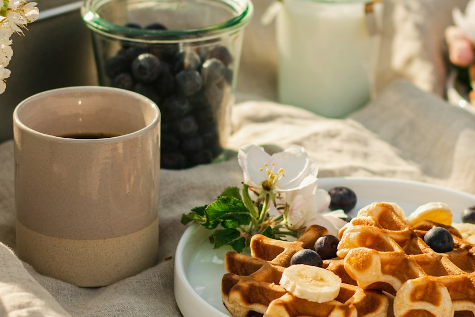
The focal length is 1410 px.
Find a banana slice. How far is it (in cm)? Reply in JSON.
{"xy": [311, 283], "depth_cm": 70.8}
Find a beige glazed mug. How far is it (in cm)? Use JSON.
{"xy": [87, 184], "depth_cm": 74.5}
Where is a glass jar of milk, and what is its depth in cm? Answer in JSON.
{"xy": [327, 30], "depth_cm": 96.8}
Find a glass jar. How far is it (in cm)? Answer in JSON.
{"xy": [174, 57], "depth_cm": 85.5}
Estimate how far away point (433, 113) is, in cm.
94.8
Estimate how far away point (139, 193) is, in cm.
76.5
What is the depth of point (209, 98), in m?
0.875
